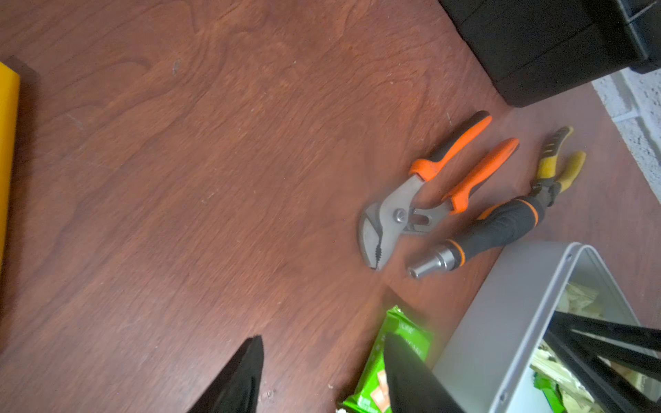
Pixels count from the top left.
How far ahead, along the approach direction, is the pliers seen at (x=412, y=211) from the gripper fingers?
Approximately 11.4cm.
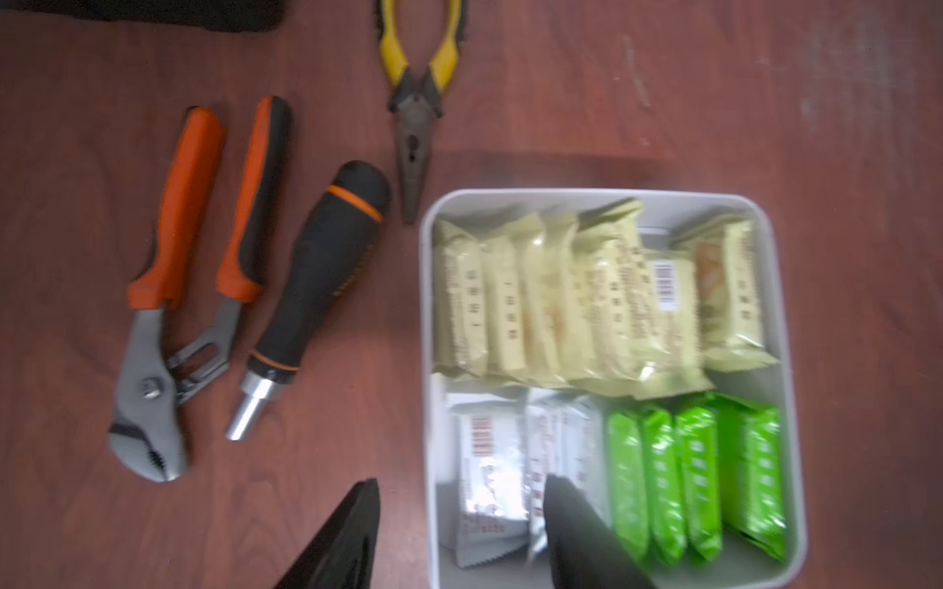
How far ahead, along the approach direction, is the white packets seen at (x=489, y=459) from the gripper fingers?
Approximately 6.5cm.
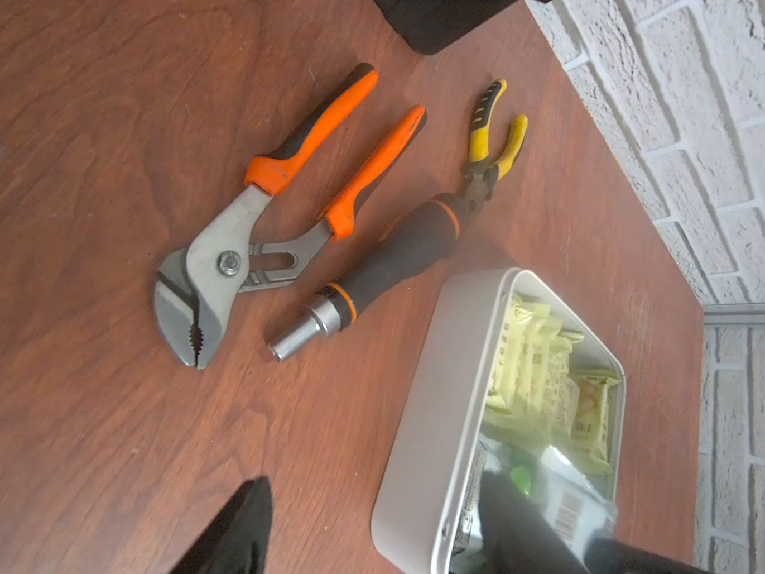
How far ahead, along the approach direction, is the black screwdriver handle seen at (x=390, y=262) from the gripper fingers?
Approximately 13.3cm.
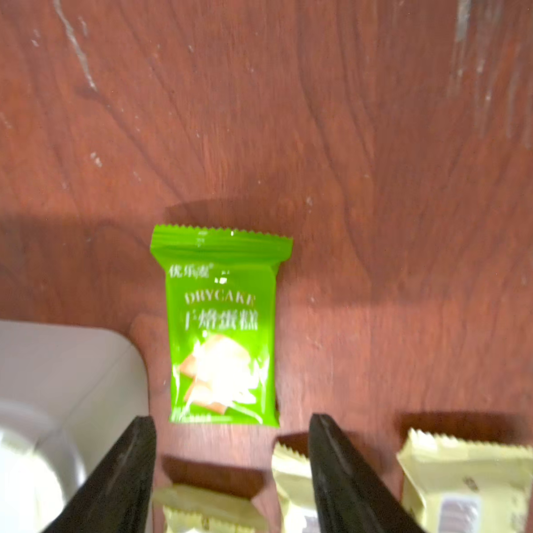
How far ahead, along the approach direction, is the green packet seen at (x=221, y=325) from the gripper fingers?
Approximately 3.3cm.
